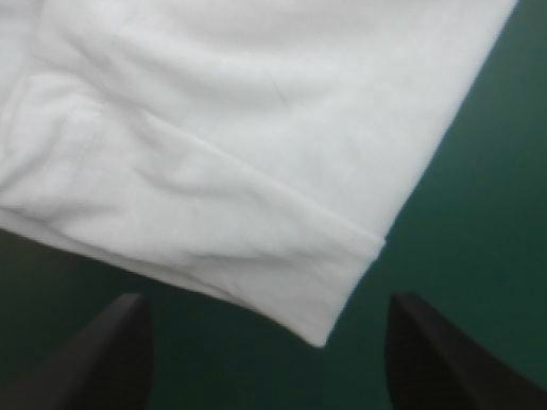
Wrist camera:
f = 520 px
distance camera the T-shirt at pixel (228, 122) about 15.1 cm
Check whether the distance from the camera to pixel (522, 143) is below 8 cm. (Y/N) N
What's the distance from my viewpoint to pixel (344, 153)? about 15.4 cm
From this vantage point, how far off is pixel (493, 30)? about 14.7 cm
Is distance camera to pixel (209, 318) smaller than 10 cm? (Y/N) N
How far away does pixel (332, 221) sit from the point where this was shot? about 15.8 cm
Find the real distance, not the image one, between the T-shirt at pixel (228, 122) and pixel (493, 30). about 7.8 cm
